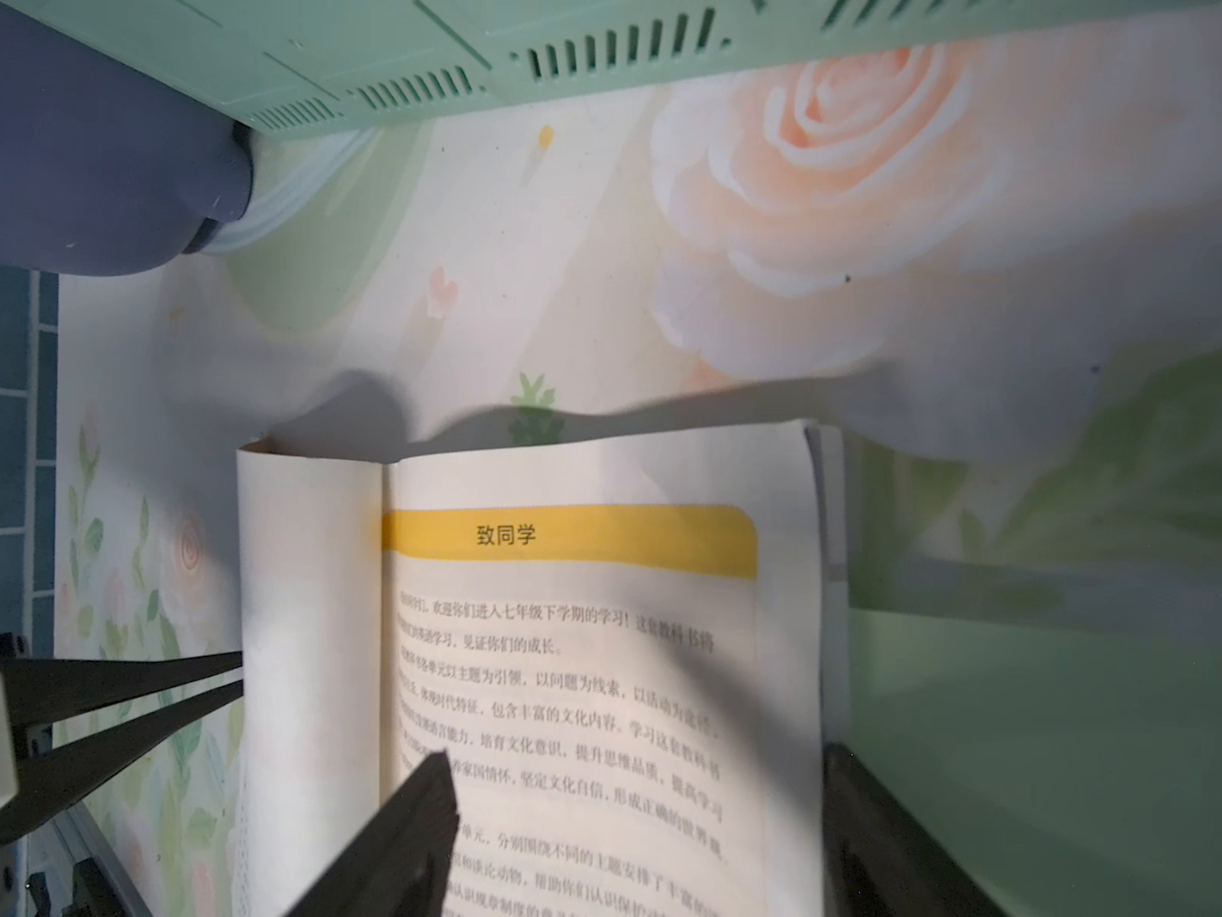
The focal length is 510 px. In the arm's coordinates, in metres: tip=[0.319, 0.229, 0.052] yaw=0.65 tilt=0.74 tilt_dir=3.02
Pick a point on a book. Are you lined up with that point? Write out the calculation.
Book: pixel (571, 613)
Where the gripper would land if lowered vertically: (704, 694)
Gap right in the picture ≈ -0.037 m
Gap up in the picture ≈ 0.014 m
Picture right, in the arm's axes = (cos(yaw), sin(yaw)) = (cos(0.65), sin(0.65)) = (0.796, 0.605)
Picture up, in the arm's axes = (-sin(yaw), cos(yaw)) = (-0.605, 0.796)
Move = gap right · picture right + gap up · picture up = -0.037 · (0.796, 0.605) + 0.014 · (-0.605, 0.796) = (-0.038, -0.011) m
Goal = tip + move = (0.319, 0.229) + (-0.038, -0.011) = (0.281, 0.218) m
Distance to move = √((-0.038)² + (-0.011)²) = 0.040 m
Lined up (within 0.02 m)? 0.040 ≥ 0.02, so no
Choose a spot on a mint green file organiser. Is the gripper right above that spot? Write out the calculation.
Mint green file organiser: pixel (306, 68)
Where the gripper would land if lowered vertically: (704, 694)
Gap right in the picture ≈ -0.120 m
Gap up in the picture ≈ 0.172 m
Picture right, in the arm's axes = (cos(yaw), sin(yaw)) = (cos(0.65), sin(0.65)) = (0.796, 0.605)
Picture up, in the arm's axes = (-sin(yaw), cos(yaw)) = (-0.605, 0.796)
Move = gap right · picture right + gap up · picture up = -0.120 · (0.796, 0.605) + 0.172 · (-0.605, 0.796) = (-0.200, 0.064) m
Goal = tip + move = (0.319, 0.229) + (-0.200, 0.064) = (0.119, 0.293) m
Distance to move = √((-0.200)² + 0.064²) = 0.210 m
Lined up (within 0.02 m)? 0.210 ≥ 0.02, so no
